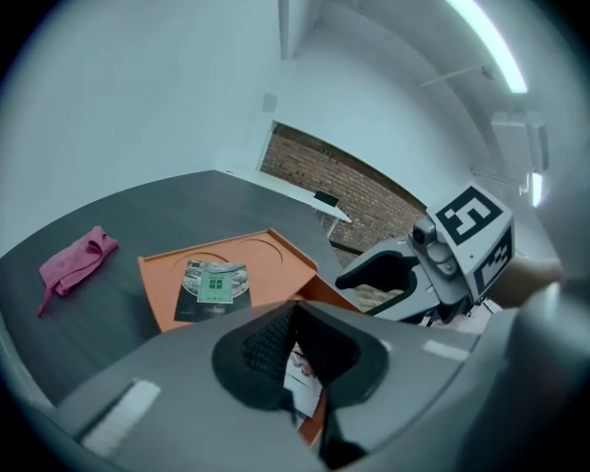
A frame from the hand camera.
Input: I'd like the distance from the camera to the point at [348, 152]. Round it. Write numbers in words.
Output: five feet
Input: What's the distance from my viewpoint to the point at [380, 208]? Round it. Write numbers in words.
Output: six feet
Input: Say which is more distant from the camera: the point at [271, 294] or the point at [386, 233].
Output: the point at [386, 233]
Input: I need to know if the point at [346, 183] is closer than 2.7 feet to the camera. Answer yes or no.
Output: no
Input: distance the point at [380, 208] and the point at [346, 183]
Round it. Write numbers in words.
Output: two feet
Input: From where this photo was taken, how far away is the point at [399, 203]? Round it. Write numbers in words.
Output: six feet
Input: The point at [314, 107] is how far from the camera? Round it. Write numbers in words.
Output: four feet
